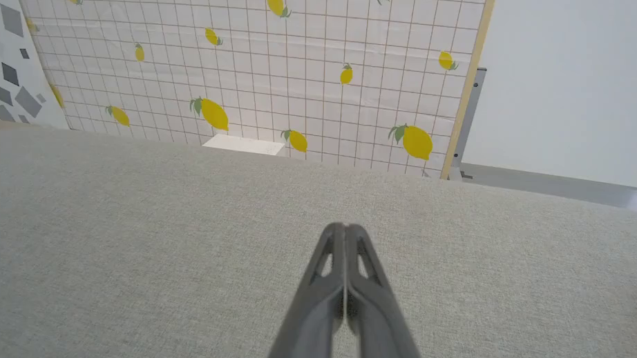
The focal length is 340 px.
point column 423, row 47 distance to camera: 31.4 inches.
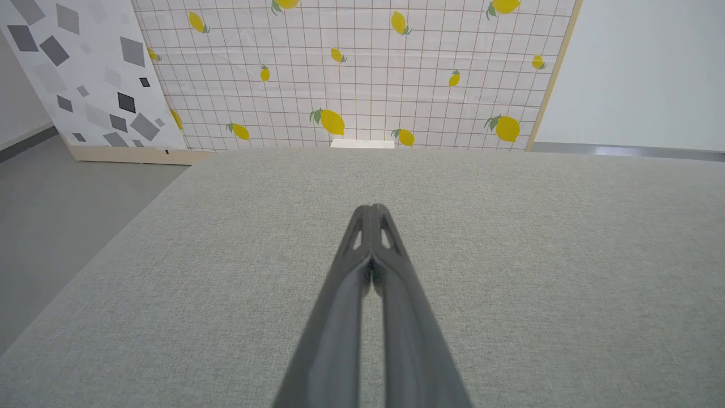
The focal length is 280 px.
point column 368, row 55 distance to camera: 32.1 inches.
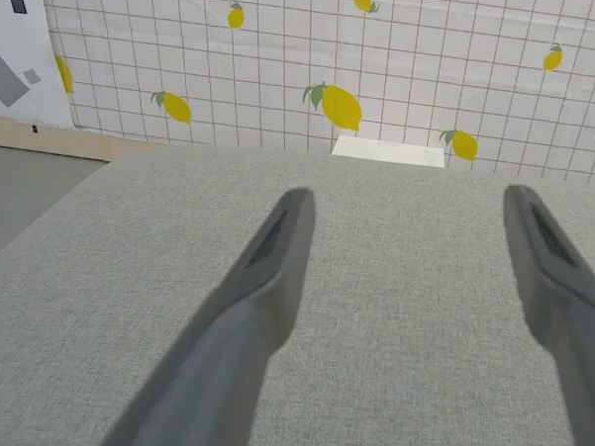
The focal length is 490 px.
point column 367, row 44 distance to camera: 33.7 inches.
